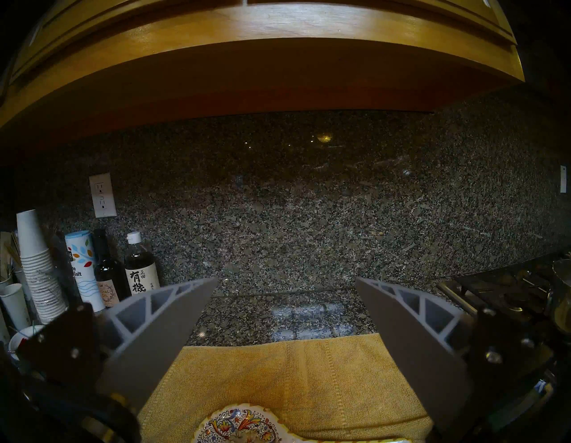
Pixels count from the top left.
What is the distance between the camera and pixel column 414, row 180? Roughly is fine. I'd estimate 53 cm.
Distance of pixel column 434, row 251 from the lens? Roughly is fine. Looks like 57 cm.
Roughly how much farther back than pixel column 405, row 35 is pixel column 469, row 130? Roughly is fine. My estimate is 29 cm.
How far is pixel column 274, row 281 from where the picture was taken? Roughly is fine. Approximately 56 cm.
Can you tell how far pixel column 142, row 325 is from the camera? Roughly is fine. Somewhere near 7 cm.
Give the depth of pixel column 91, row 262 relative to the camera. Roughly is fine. Roughly 48 cm from the viewpoint.
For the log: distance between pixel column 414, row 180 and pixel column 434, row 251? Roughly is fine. 21 cm
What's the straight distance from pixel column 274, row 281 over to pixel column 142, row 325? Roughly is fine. Straight line: 51 cm.
